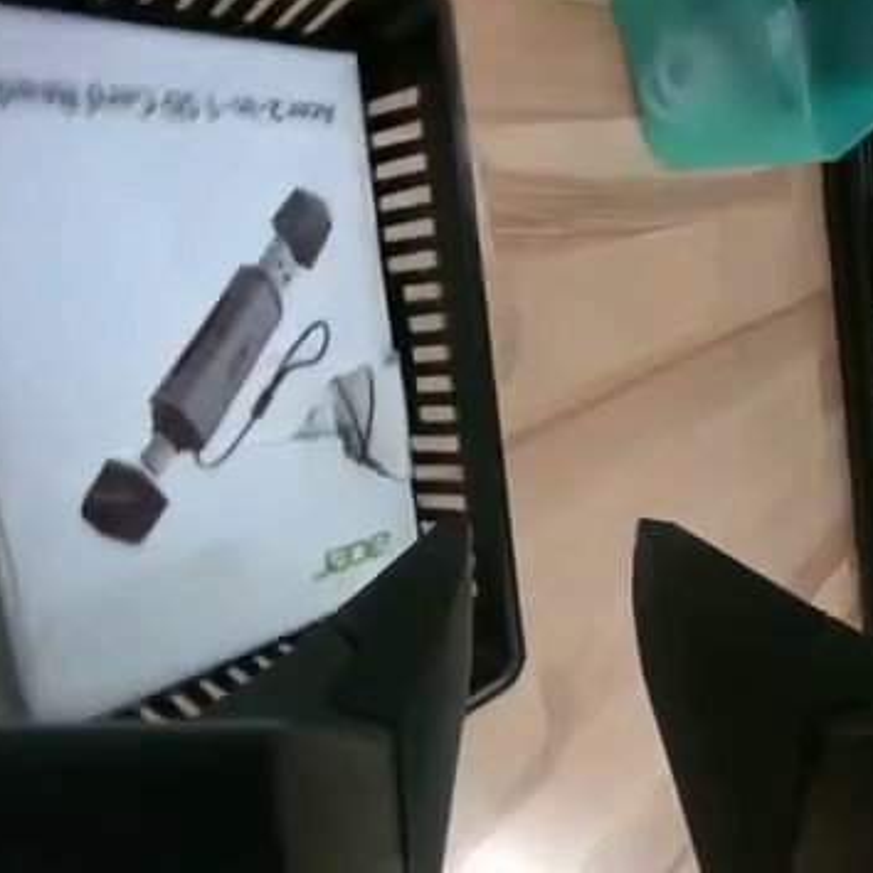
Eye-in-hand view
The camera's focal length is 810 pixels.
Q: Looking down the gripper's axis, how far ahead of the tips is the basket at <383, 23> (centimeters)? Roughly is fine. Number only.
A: 9
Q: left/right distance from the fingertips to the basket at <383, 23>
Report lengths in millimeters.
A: left by 33
